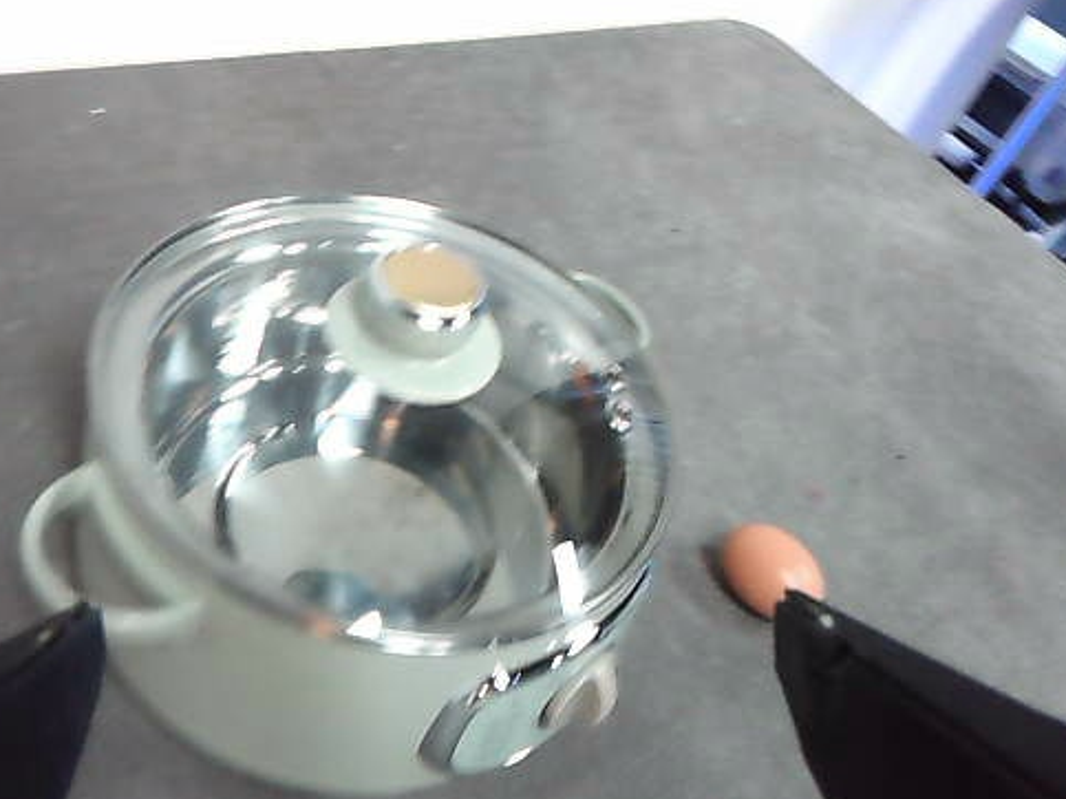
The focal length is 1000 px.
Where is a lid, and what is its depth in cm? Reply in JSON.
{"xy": [343, 482], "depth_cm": 51.1}
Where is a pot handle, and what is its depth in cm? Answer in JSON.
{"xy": [67, 493], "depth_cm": 35.6}
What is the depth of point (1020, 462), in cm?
69.2
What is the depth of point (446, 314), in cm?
35.9
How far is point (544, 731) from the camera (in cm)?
39.7
